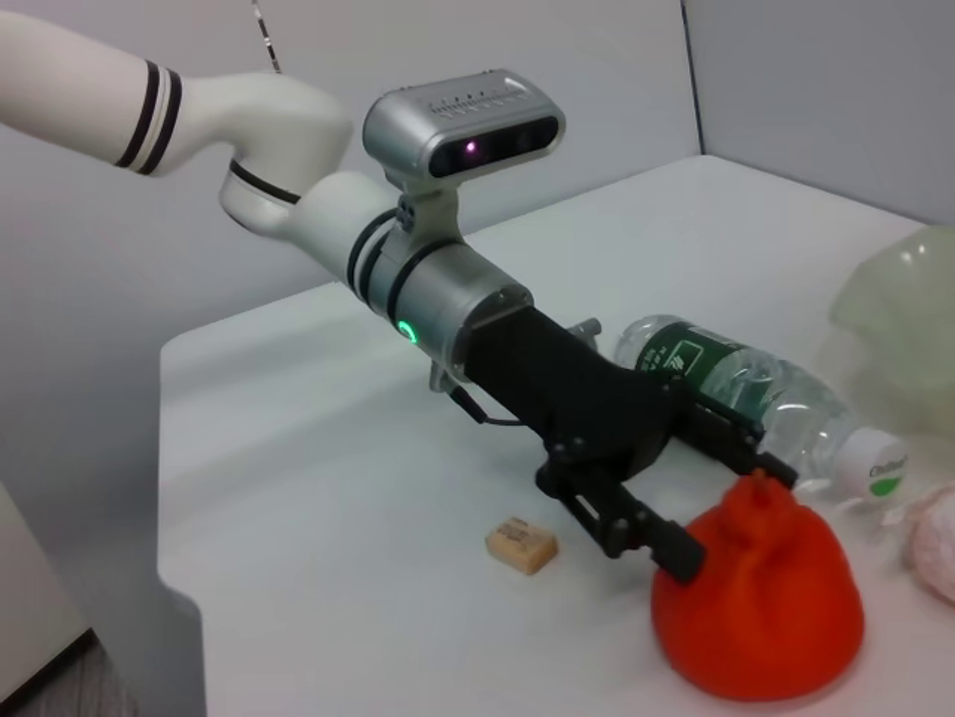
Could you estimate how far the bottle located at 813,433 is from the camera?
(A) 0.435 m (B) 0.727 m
A
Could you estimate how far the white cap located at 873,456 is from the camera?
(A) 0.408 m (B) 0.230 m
A
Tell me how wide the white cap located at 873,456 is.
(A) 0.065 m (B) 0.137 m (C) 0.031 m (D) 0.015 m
C
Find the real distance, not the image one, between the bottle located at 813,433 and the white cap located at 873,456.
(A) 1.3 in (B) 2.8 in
A
